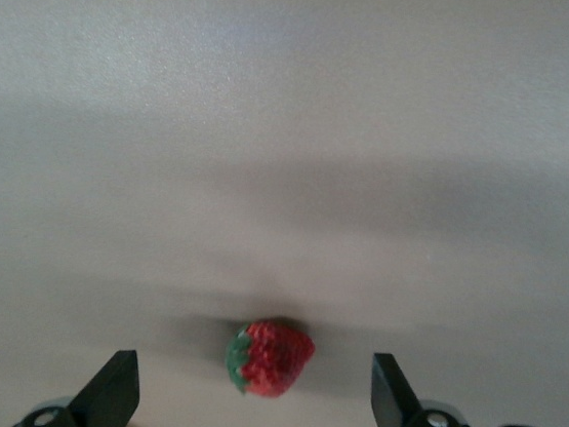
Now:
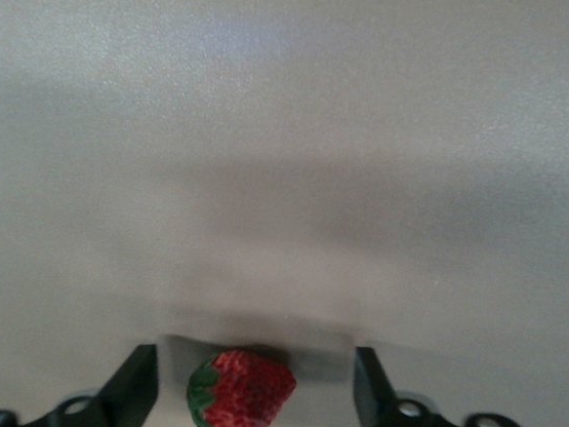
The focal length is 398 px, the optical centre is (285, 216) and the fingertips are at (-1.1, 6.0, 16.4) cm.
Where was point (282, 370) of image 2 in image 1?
[303, 336]
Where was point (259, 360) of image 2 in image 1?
[283, 327]
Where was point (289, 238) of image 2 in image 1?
[303, 225]
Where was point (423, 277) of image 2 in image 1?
[422, 257]
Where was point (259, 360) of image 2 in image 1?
[283, 327]
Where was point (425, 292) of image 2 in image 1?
[424, 271]
